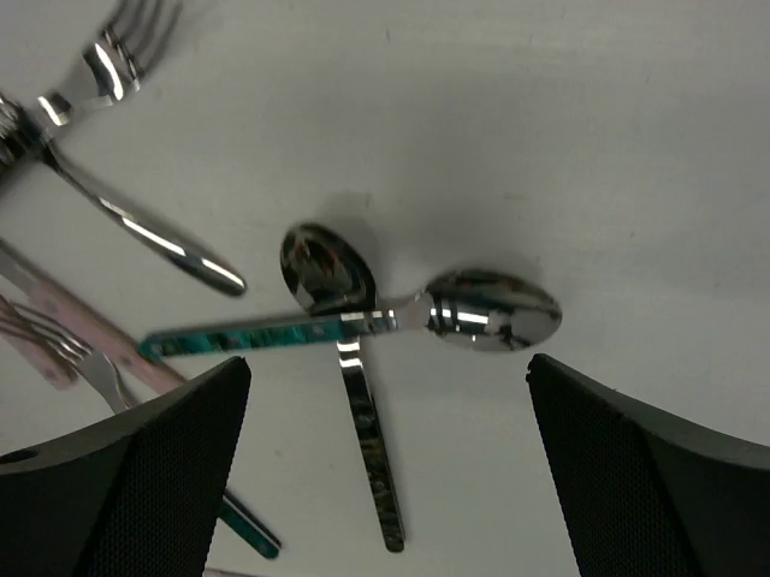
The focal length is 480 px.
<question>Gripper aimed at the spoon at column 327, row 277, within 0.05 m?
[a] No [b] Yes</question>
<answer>b</answer>
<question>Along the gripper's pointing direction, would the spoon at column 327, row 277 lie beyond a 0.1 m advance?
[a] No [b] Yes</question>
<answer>a</answer>
